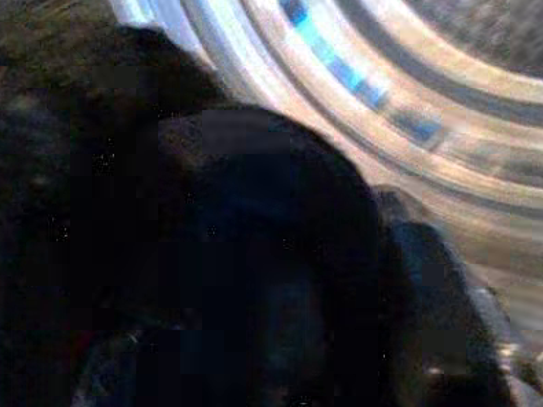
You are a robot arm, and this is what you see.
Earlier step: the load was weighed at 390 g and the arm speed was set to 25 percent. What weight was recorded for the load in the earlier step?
390 g
how far away is the point at pixel <492, 14> from the camera in this shot
I need it in millimetres.
393 mm
Determine whether pixel <474, 308> or pixel <266, 44> is closer to the camera.
Pixel <474, 308>
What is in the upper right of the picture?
It is a shiny, curved metallic surface with ring-like bands, like the inside of a drum.
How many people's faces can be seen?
There are no faces in view.
Is pixel <326, 80> further away from the camera than pixel <189, 157>? Write 1 for yes and 0 for no.
1
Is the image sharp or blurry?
Blurry and grainy
What is the Euclidean distance between pixel <415, 139> and the point at pixel <492, 14>? I need it in millimetres.
101 mm
